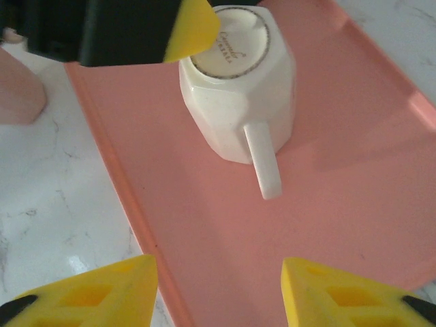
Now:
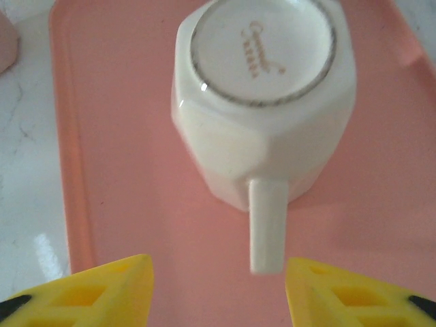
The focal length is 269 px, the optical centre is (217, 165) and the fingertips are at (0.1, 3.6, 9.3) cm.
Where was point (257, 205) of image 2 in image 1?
[252, 141]
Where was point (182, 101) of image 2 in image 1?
[192, 88]
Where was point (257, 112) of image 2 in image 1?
[235, 80]
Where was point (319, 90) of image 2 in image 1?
[266, 60]
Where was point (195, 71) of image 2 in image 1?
[196, 68]
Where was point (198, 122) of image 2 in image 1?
[205, 96]
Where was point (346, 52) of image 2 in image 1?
[276, 35]
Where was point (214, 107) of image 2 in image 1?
[211, 84]
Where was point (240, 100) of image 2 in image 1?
[225, 77]
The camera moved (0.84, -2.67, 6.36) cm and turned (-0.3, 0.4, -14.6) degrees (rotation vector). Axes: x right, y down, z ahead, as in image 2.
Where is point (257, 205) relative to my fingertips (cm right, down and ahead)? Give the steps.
Same point in image 1: (252, 141)
Lens distortion: small
Corrected for the turn = (252, 141) rotated by (0.3, -0.4, 14.6) degrees = (255, 149)
Parallax in y = 149 - 205 = -56 px
Pixels from centre = 149 - 165 = -16 px
Depth = (focal length × move down - pixels from centre × move ahead) / parallax = (269 × (-2.67) - (-16) × 6.36) / (-56) = (-718.23 - (-101.76)) / (-56) = -616.47 / (-56) = 11.0 cm
Right of the camera = (x - centre x) × depth / focal length = (257 - 217) × 11.0 / 269 = 1.6 cm
Down from the camera = (y - centre y) × depth / focal length = (205 - 165) × 11.0 / 269 = 1.6 cm
Offset = (right, down, depth) - fingertips = (1.6, 1.6, 11.0) - (0.1, 3.6, 9.3) = (1.5, -2.0, 1.7) cm
Between the fingers? no
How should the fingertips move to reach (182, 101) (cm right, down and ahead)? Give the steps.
Same point in image 1: (192, 88)
Lens distortion: small
Corrected for the turn = (192, 88) rotated by (0.3, -0.4, 14.6) degrees = (211, 82)
Parallax in x = 211 - 182 = 29 px
Pixels from centre = 211 - 217 = -6 px
Depth = (focal length × move right - pixels from centre × move ahead) / parallax = (269 × 0.84 - (-6) × 6.36) / 29 = (225.96 - (-38.16)) / 29 = 264.12 / 29 = 9.1 cm
Right of the camera = (x - centre x) × depth / focal length = (182 - 217) × 9.1 / 269 = -1.2 cm
Down from the camera = (y - centre y) × depth / focal length = (101 - 165) × 9.1 / 269 = -2.2 cm
Offset = (right, down, depth) - fingertips = (-1.2, -2.2, 9.1) - (0.1, 3.6, 9.3) = (-1.3, -5.8, -0.2) cm
Between the fingers? no
